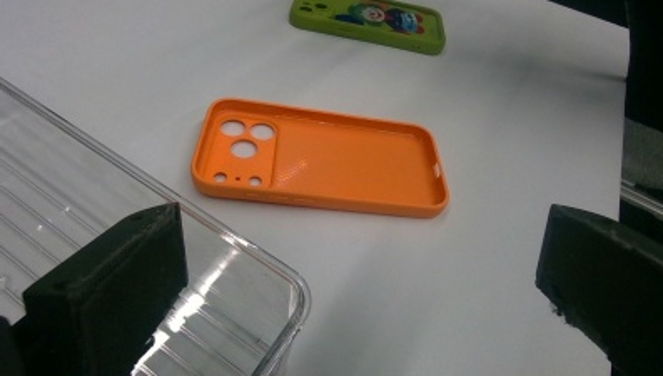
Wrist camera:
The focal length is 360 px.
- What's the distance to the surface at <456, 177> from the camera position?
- 25.2 cm
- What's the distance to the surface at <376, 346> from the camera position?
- 17.1 cm
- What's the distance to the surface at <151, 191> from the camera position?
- 20.3 cm
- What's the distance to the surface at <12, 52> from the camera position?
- 25.5 cm
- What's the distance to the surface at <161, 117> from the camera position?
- 23.9 cm
